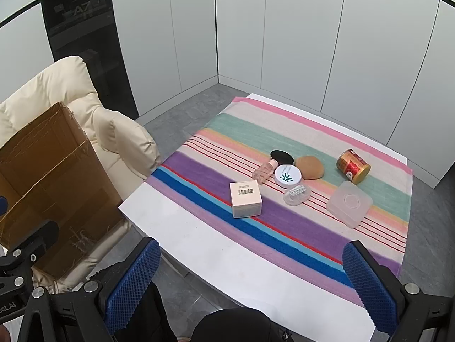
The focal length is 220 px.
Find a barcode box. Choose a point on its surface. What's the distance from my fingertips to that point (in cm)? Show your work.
Where the fingertips would meet: pixel (251, 237), depth: about 12.9 cm
Barcode box: pixel (245, 196), depth: about 38.3 cm
Ahead = object depth - fingertip depth = 38.3 - 12.9 = 25.4 cm
Right of the fingertips: about -0.8 cm
Down from the fingertips: about -0.3 cm
Distance = sqrt(ahead^2 + right^2 + down^2) = sqrt(25.4^2 + (-0.8)^2 + (-0.3)^2) = 25.4 cm
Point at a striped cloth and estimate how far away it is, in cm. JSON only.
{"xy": [303, 239], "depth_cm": 37.8}
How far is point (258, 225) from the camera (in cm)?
39.6
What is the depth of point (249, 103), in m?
0.659
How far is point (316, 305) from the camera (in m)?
0.301
